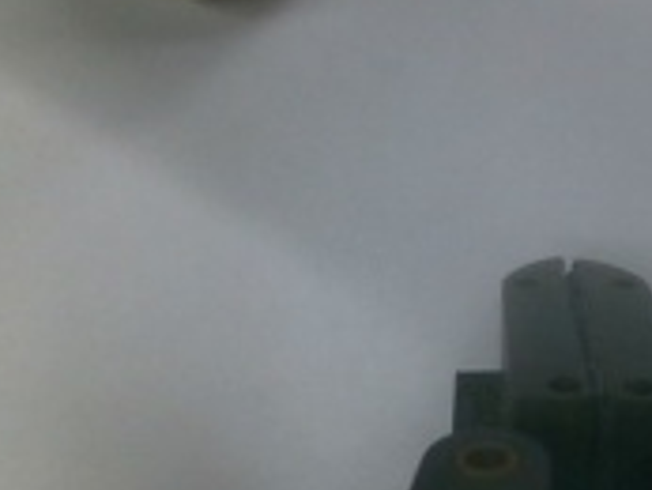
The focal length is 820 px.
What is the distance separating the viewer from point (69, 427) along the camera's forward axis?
12.8cm

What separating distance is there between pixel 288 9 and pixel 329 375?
0.215 feet

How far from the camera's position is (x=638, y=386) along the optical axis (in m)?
0.073

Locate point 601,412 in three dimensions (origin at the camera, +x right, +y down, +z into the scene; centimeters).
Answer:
(2.5, 1.5, 7.1)

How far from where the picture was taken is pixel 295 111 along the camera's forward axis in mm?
138

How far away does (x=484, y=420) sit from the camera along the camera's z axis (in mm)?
82

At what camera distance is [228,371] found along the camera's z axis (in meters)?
0.124

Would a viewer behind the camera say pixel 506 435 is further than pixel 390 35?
No

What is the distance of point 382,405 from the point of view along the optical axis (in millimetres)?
115

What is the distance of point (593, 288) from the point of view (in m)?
0.089

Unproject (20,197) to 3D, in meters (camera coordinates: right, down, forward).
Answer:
(-0.048, -0.007, 0.146)

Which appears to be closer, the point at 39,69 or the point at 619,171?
the point at 619,171

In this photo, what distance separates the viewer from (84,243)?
0.458 feet

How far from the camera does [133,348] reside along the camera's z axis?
0.130 m

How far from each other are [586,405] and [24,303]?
0.096m

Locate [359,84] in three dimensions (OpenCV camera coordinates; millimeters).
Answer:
(6, -26, 136)

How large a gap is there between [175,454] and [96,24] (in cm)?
7.9

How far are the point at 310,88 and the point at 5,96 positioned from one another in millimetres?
55

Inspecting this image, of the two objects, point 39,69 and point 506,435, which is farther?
point 39,69

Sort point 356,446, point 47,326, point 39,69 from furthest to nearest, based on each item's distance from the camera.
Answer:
1. point 39,69
2. point 47,326
3. point 356,446

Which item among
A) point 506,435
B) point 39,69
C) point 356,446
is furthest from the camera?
point 39,69

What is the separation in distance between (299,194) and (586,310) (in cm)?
5.8

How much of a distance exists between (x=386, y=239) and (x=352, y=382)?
2.2 cm
